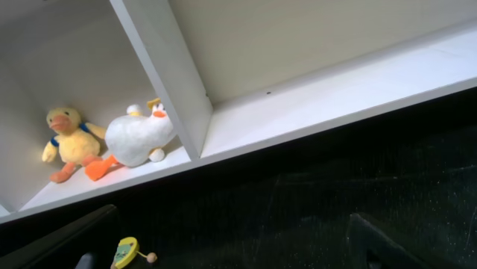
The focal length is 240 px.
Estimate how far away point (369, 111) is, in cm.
28.1
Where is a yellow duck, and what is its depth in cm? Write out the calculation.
Location: (77, 144)
Endpoints: (69, 177), (77, 112)
Apparent size = √((77 - 69)² + (177 - 112)²) = 65 px
Real size ≈ 11.7 cm
Depth = focal length · real size / apparent size = 240 · 11.7 / 65 = 43.2 cm
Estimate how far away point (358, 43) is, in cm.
44.4
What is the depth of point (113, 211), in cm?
9.0
